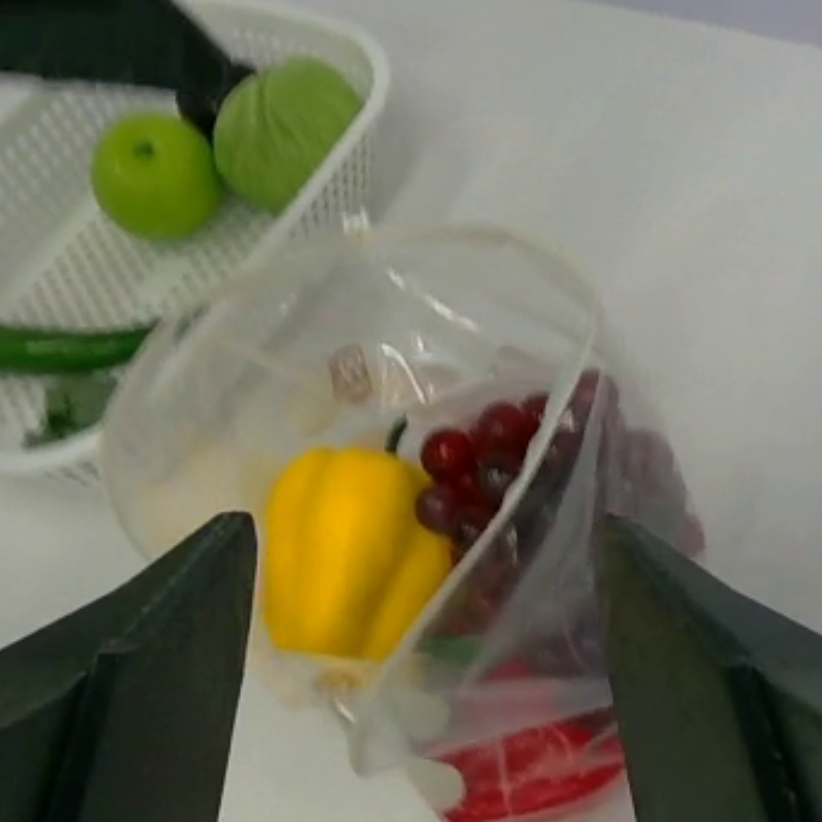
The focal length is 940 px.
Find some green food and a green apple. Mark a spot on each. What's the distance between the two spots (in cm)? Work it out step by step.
Green food: at (287, 116), depth ≈ 55.8 cm
Green apple: at (159, 188), depth ≈ 57.4 cm
Difference across the image ≈ 8.9 cm
Depth difference = 57.4 - 55.8 = 1.6 cm
Total distance = sqrt(difference across the image^2 + depth difference^2) = sqrt(8.9^2 + 1.6^2) = 9.0 cm
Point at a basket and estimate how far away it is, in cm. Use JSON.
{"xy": [8, 241], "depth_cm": 62.2}
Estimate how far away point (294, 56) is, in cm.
58.5
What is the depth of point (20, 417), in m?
0.571
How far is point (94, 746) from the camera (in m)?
0.079
